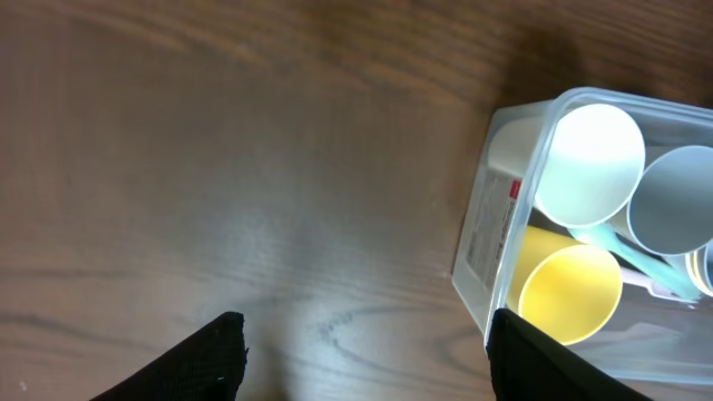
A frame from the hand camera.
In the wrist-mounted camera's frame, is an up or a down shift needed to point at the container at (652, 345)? I'd say down.
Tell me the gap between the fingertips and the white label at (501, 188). My estimate: 18.7 cm.
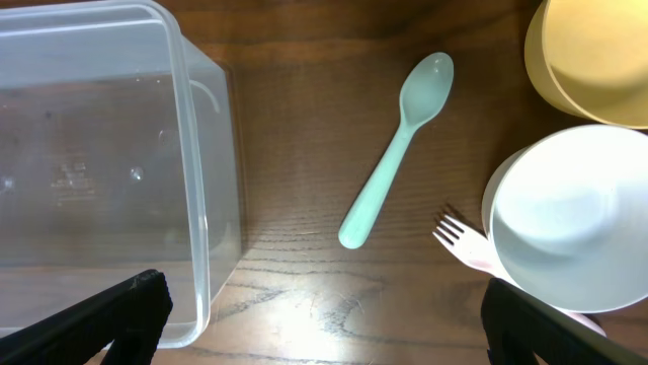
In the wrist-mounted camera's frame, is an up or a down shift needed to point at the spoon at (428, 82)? I'd say up.
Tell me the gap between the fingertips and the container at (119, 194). My estimate: 25.4 cm.
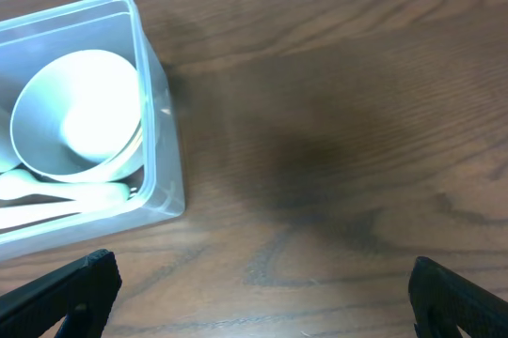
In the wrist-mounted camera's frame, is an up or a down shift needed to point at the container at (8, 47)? I'd say up.
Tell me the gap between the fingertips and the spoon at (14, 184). My estimate: 31.2 cm.
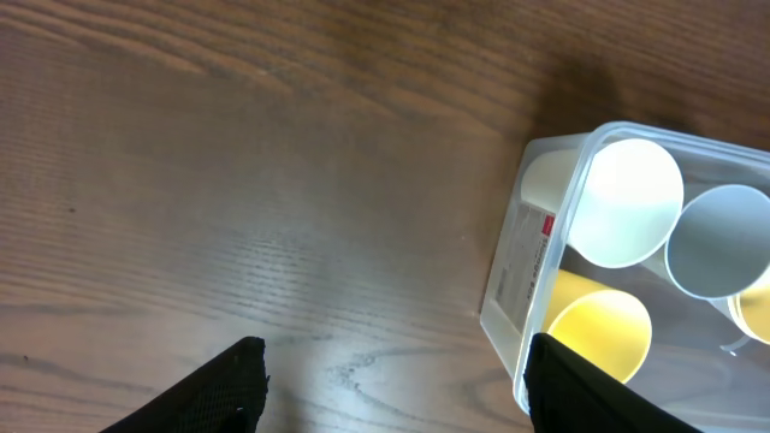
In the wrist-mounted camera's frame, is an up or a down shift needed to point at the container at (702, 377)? I'd say down.
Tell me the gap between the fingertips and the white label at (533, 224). My estimate: 19.3 cm.
